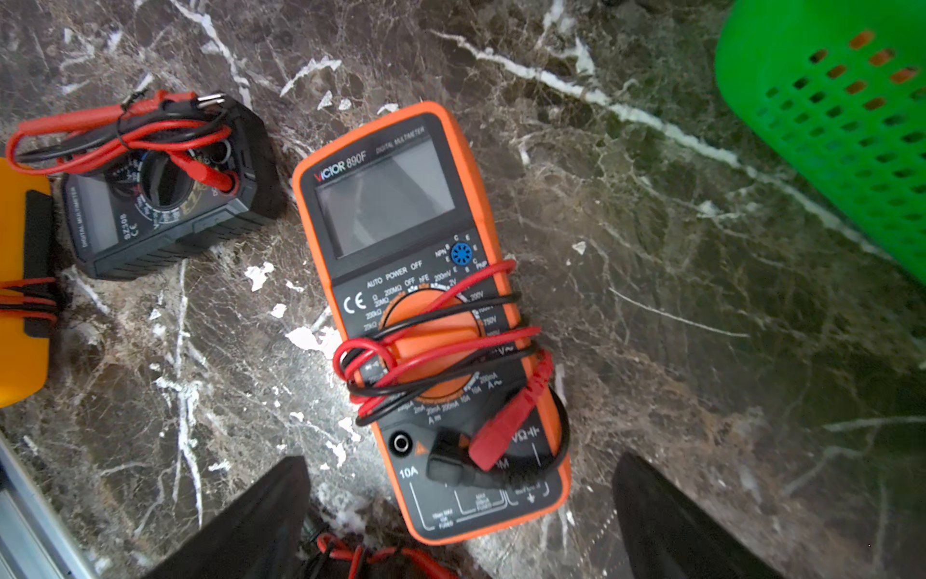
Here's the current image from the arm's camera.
How far to go forward till I'm level with the orange multimeter at (390, 194), in cm? -> Approx. 7.8 cm.
Advance the TCP 3 cm along its approach direction: would it remain short of the bright green basket at (821, 65)? True or false? -> true
With depth held fixed, what translation aligns the gripper with the orange multimeter at (390, 194), in cm? -> Move 3.0 cm to the left and 6.0 cm up.
how much left or right till im lined up with the bright green basket at (821, 65)
(in cm) -> Close to 12.2 cm to the right.
